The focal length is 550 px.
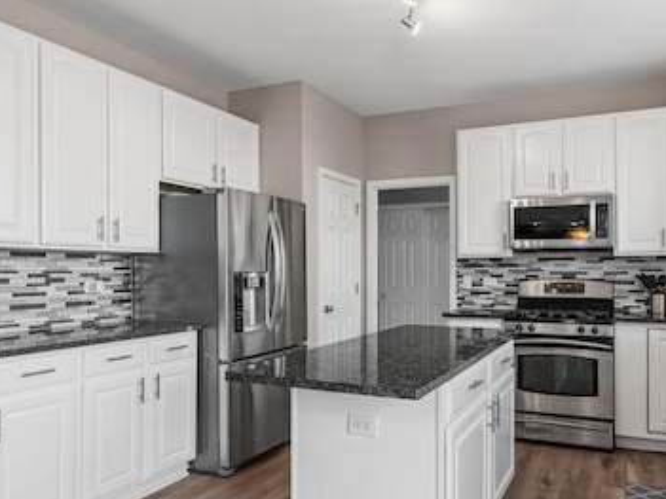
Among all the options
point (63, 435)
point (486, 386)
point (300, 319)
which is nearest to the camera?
point (486, 386)

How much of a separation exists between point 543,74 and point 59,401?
377cm

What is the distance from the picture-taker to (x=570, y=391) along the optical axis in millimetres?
3625

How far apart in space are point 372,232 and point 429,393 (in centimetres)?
349

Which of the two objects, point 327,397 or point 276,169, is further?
point 276,169

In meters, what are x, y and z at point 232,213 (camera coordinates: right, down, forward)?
(-0.60, -0.22, 3.54)

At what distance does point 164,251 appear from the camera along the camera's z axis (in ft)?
12.0

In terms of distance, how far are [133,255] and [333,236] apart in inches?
62.0

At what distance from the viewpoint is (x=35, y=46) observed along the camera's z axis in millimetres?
2979

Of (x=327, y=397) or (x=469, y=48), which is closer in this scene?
(x=327, y=397)

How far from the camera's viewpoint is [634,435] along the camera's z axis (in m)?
3.51

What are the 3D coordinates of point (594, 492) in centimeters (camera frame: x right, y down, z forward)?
(148, 137, 288)

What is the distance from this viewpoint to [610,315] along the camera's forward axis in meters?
3.86

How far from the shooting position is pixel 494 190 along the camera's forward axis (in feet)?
14.2

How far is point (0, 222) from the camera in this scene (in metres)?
2.81

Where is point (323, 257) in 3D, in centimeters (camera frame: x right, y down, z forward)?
(-5, 7, 449)

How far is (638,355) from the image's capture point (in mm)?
3512

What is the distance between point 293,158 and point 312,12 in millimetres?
1307

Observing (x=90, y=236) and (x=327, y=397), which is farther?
(x=90, y=236)

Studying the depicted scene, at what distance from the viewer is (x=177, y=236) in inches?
142

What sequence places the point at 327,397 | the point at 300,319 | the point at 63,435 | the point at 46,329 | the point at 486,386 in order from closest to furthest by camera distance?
the point at 327,397 < the point at 486,386 < the point at 63,435 < the point at 46,329 < the point at 300,319

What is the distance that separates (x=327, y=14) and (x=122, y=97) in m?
1.29

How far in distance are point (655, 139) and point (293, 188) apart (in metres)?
2.71
